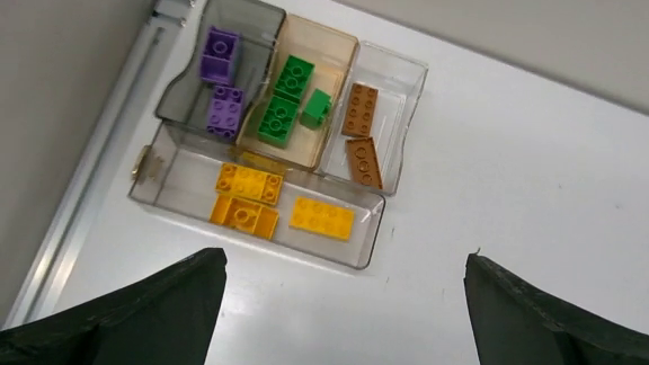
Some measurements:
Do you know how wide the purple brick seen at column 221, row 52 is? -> Around 1.5 inches
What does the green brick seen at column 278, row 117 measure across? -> Around 1.3 inches
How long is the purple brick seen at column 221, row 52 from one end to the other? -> Around 2.1 inches
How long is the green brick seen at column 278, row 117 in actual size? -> Around 2.1 inches
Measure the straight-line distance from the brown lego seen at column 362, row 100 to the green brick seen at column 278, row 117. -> Around 3.9 inches
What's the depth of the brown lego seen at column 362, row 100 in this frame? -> Around 20.2 inches
